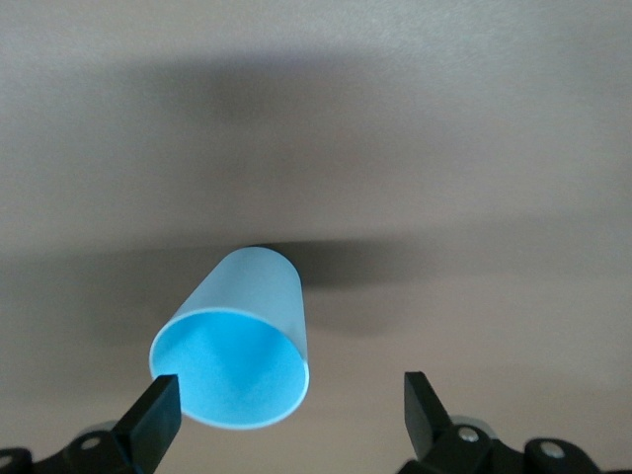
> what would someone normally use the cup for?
It's normally used for holding drinks.
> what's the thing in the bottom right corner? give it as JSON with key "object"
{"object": "black gripper finger"}
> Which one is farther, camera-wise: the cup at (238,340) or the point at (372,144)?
The cup at (238,340).
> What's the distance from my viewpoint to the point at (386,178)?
About 22.2 cm.
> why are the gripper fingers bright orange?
They aren't orange, the gripper fingers are black.
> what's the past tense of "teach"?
taught
